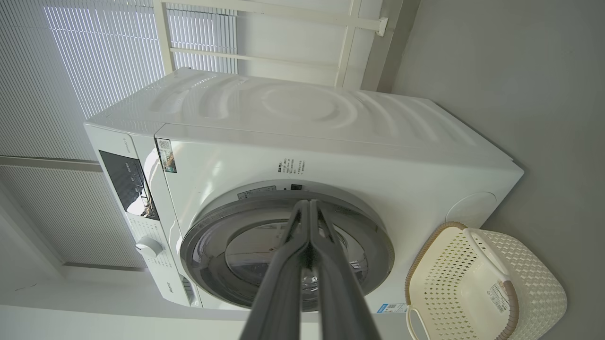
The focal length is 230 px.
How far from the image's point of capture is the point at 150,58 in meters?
1.02

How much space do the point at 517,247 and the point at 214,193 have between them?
54.6 centimetres

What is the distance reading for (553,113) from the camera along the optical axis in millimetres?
394

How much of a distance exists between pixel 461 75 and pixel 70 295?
8.936 feet

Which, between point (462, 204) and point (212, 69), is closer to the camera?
point (462, 204)

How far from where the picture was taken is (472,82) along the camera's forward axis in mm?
590

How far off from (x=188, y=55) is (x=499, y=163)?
1163 mm

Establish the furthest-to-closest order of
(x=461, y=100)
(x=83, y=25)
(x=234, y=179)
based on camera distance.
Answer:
(x=83, y=25), (x=461, y=100), (x=234, y=179)

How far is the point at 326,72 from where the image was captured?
1.07 meters

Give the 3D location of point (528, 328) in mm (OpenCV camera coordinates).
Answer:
(329, 229, 308)

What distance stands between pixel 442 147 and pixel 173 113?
525 mm

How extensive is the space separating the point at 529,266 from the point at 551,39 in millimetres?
413

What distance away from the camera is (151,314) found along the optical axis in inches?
65.38

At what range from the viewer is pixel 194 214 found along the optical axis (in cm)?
46.5

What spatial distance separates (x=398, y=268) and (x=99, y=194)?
173.4 centimetres

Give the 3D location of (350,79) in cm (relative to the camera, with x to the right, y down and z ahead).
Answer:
(24.1, -42.9, 109.3)

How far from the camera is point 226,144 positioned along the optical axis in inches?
14.89

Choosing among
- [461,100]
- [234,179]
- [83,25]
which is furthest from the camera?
[83,25]

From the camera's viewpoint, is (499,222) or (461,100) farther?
(461,100)

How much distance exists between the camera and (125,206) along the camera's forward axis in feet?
1.57

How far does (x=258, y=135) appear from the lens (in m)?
0.41

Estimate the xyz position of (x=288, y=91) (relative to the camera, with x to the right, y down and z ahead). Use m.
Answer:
(-0.031, -0.208, 0.612)

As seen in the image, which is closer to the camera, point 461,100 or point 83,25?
point 461,100
